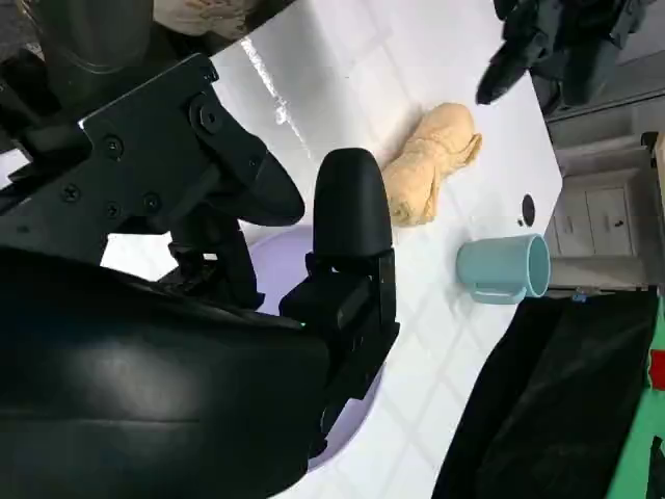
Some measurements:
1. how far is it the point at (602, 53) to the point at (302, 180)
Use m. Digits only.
0.236
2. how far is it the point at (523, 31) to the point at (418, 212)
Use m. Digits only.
0.186
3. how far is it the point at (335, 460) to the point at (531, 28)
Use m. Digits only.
0.379
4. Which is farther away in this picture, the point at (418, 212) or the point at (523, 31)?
point at (418, 212)
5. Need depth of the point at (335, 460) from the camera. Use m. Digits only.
0.383
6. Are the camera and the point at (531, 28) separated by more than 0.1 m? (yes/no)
Yes
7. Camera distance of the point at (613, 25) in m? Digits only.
0.239
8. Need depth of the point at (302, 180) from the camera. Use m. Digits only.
0.372
